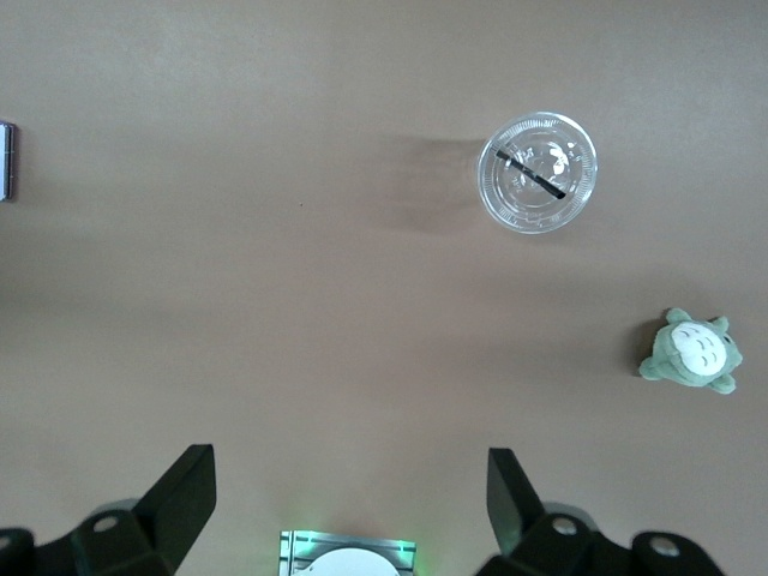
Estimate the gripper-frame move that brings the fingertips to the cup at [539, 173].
13.9cm right / 13.0cm up / 23.6cm forward

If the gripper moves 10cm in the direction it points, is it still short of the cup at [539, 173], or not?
Yes

